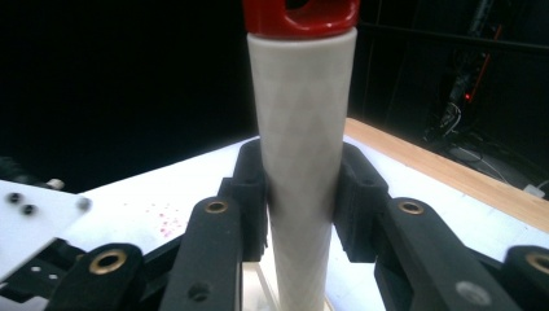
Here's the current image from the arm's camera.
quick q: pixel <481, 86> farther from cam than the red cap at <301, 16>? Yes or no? yes
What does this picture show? A black robot gripper is closed around a pale, tapered, textured handle with a red part at its top, above a white surface with a wooden edge.
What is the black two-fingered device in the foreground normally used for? Gripping and moving objects
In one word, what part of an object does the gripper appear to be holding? Handle
